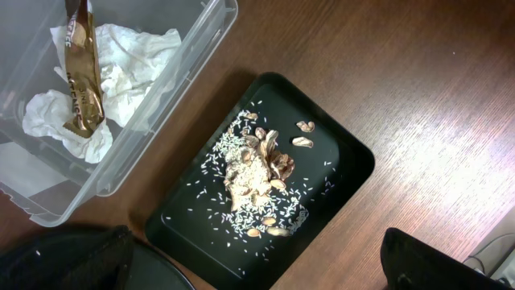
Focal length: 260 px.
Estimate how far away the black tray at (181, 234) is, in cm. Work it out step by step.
Real size ≈ 27.8 cm
Edge pixels: (196, 273), (324, 112)
Size in the image = sqrt((324 - 196)^2 + (273 - 112)^2) = 206 px
Distance from the camera = focal length * real size / size in the image = 260 * 27.8 / 206 = 35.1 cm
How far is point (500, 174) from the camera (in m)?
0.373
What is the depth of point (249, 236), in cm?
37.8
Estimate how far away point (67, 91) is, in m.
0.342
